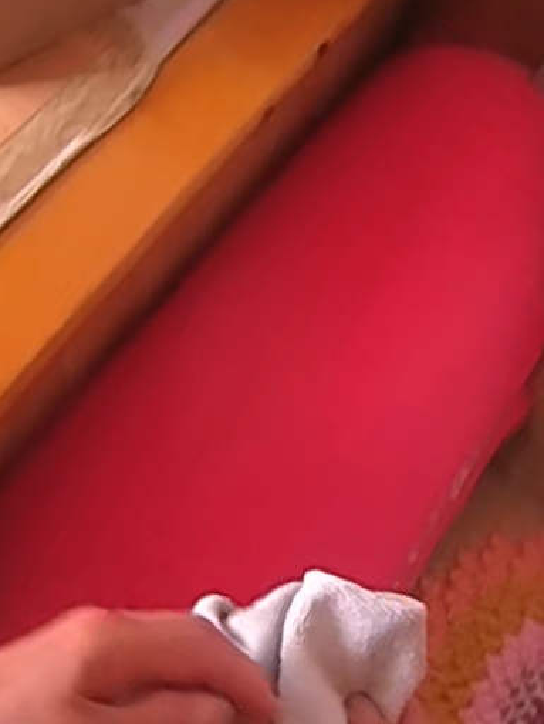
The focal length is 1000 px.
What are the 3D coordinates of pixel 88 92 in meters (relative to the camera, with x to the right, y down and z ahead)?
(-0.143, -0.210, 0.768)

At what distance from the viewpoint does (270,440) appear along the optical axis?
0.871m

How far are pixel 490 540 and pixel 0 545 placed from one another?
19.50 inches

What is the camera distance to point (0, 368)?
0.660 m

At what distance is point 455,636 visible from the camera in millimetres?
958

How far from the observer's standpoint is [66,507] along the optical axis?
0.782 m

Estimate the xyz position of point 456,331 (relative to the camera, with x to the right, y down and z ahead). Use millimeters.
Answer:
(170, -29, 929)

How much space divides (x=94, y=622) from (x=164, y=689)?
35 millimetres

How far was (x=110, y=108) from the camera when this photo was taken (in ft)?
2.498

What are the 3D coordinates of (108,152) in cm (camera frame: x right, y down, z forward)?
(-12.3, -15.8, 74.4)

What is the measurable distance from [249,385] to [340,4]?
334 millimetres

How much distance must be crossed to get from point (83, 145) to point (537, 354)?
18.65 inches

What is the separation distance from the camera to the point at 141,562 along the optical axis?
31.56 inches

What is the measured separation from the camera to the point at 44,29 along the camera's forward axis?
2.506 feet

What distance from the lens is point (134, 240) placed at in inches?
28.44

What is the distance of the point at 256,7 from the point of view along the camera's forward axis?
2.680 ft
